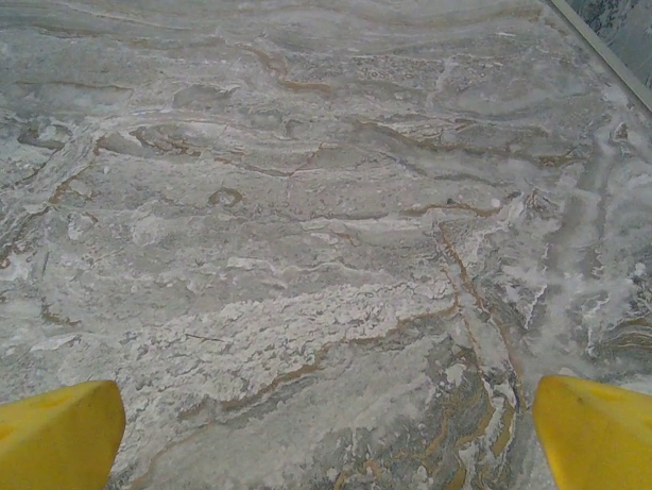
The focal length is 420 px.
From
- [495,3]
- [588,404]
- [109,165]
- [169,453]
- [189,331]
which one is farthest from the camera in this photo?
[495,3]

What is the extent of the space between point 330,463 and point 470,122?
183mm

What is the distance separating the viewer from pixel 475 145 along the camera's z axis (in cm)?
21.5

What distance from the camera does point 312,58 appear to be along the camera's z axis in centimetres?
25.5

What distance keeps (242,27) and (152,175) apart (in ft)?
0.46

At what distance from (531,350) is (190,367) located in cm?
12.3

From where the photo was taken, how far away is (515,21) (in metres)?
0.29

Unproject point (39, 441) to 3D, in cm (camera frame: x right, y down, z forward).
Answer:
(-4.8, 3.3, 6.9)

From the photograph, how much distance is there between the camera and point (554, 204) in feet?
0.63

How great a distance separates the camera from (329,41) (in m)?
0.27

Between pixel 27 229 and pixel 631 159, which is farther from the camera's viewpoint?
pixel 631 159

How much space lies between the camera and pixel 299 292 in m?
0.16

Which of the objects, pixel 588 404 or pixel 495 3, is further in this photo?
pixel 495 3

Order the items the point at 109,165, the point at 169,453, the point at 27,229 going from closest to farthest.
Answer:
the point at 169,453, the point at 27,229, the point at 109,165

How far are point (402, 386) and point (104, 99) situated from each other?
8.40 inches

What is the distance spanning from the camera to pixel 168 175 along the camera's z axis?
195 mm

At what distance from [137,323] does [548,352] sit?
15.2 centimetres

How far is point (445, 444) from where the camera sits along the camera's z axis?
0.435 feet

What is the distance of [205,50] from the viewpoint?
10.09 inches

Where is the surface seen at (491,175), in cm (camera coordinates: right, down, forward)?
(8.1, -3.4, 20.2)

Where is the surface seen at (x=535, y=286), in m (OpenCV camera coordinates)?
(0.085, 0.017, 0.167)

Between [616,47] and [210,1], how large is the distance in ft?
1.11

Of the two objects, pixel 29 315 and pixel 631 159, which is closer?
pixel 29 315
